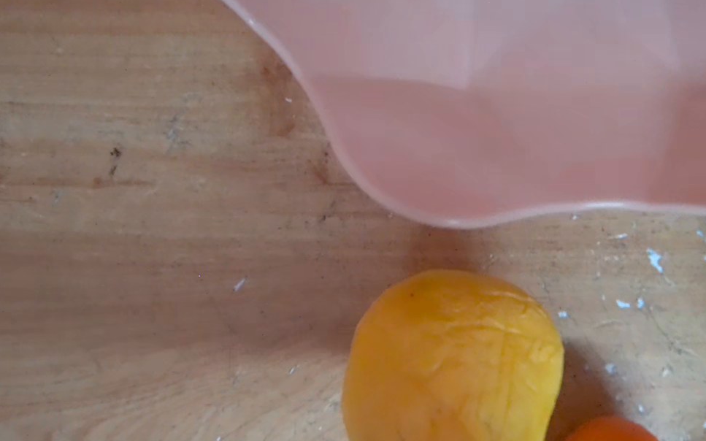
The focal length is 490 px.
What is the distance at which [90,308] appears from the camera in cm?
18.6

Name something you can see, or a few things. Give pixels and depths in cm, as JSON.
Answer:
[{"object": "small yellow fruit", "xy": [452, 379], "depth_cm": 9.7}]

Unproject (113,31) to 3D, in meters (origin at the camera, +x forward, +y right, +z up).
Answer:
(0.189, -0.082, 0.063)

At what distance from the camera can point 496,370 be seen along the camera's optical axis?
9.9 centimetres

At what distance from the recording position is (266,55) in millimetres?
179

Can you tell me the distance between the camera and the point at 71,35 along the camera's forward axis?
0.629 feet

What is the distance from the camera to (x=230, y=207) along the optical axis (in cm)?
17.9

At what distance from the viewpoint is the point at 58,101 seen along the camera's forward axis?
191 millimetres

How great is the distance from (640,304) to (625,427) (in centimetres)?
4.3

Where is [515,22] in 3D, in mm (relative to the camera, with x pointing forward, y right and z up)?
(154, 54, 61)

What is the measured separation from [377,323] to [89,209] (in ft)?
0.405

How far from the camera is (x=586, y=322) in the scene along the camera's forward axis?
0.156 m

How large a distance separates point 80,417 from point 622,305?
0.186 m

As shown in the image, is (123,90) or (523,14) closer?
(523,14)

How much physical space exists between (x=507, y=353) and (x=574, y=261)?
72 millimetres

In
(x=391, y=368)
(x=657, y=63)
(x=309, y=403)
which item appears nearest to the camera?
(x=391, y=368)

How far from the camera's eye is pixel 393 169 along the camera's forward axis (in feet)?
0.339

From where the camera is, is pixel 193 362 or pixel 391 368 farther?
pixel 193 362
